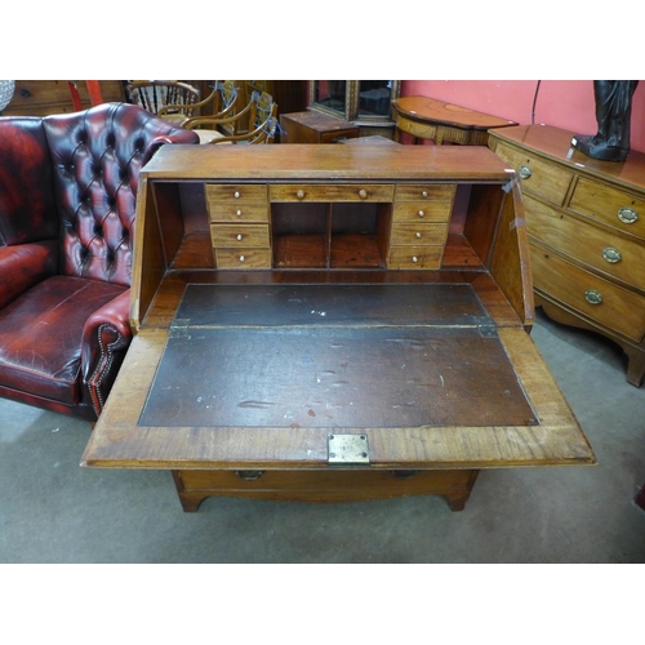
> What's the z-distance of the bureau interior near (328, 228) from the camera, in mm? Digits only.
1608
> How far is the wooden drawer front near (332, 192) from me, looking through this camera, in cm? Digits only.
154.1
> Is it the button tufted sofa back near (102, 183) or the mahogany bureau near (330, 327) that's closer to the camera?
mahogany bureau
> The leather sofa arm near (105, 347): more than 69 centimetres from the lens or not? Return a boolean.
True
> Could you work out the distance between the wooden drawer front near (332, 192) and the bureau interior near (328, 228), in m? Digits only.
0.104
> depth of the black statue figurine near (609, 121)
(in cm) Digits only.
206.9
